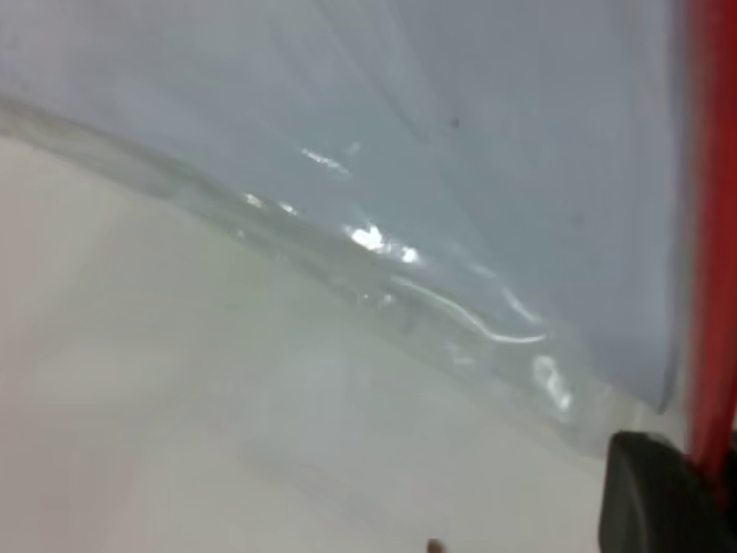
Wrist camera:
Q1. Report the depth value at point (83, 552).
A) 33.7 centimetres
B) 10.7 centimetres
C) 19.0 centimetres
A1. C

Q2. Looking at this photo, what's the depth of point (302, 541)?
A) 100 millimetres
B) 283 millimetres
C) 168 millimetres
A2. C

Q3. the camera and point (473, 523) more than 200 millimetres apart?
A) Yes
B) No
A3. B

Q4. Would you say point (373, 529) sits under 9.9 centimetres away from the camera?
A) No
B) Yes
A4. A

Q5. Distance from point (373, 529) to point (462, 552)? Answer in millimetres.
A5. 19 millimetres.

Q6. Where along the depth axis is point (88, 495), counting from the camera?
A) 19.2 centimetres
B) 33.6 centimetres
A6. A

